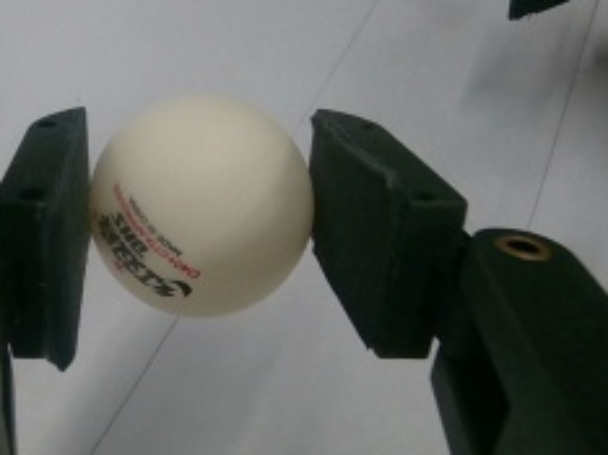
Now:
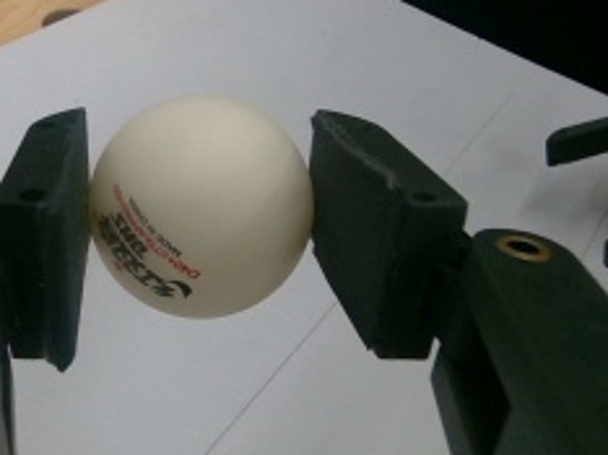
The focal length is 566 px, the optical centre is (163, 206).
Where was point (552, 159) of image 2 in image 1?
[518, 7]
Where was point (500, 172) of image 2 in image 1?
[430, 33]
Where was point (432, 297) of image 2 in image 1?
on the gripper
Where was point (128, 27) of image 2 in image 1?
out of view
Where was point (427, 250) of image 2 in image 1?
on the gripper
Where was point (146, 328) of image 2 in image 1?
out of view
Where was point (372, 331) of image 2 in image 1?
on the gripper
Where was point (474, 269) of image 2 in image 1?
on the gripper
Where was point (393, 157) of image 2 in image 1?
on the gripper
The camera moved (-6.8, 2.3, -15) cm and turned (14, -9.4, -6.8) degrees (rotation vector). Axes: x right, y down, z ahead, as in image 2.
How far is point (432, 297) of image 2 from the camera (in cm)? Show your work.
In image 1: it moves with the camera, so can't triangulate
Depth ≈ 8.5 cm
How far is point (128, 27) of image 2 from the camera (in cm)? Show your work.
In image 1: out of view, so can't triangulate
Depth ≈ 46.4 cm
